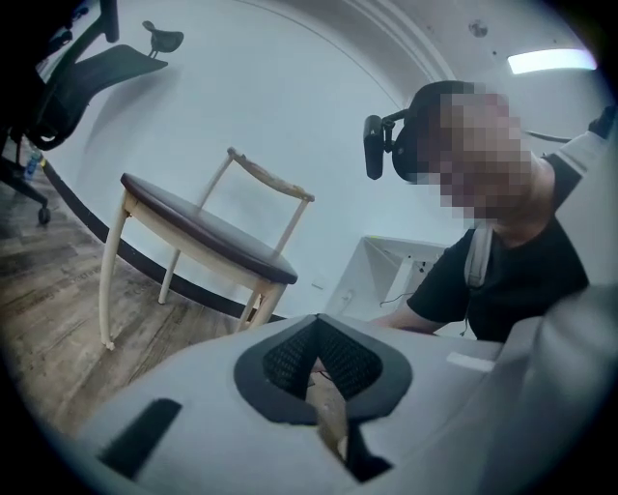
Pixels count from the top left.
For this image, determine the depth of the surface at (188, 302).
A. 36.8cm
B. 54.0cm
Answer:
B
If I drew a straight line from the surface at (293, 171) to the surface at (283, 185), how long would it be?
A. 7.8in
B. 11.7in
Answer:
A
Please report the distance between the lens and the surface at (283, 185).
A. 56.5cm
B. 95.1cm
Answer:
A
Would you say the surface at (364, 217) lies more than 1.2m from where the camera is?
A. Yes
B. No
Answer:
B
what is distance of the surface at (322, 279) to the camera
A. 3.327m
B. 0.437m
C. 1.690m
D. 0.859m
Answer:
D
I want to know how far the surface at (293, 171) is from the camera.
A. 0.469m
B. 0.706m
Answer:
B
